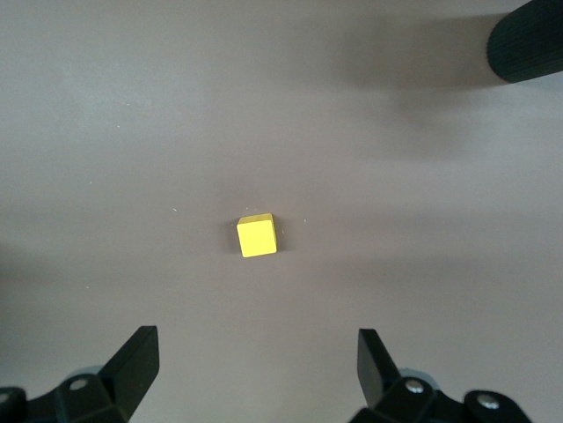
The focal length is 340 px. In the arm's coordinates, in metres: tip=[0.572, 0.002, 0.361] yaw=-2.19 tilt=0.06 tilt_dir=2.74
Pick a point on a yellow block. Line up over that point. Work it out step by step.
Yellow block: pixel (257, 233)
Spot straight below the gripper: (271, 210)
Error right in the image ≈ -0.019 m
Error up in the image ≈ -0.023 m
Image right, in the arm's axes = (cos(yaw), sin(yaw)) = (cos(-2.19), sin(-2.19)) = (-0.580, -0.814)
Image up, in the arm's axes = (-sin(yaw), cos(yaw)) = (0.814, -0.580)
Move = error right × image right + error up × image up = -0.019 × (-0.580, -0.814) + (-0.023) × (0.814, -0.580) = (-0.008, 0.029) m
Target = tip + move = (0.572, 0.002) + (-0.008, 0.029) = (0.564, 0.031) m
Length of the move = √((-0.008)² + 0.029²) = 0.030 m
Lined up before the move (within 0.02 m)? 0.030 ≥ 0.02, so no
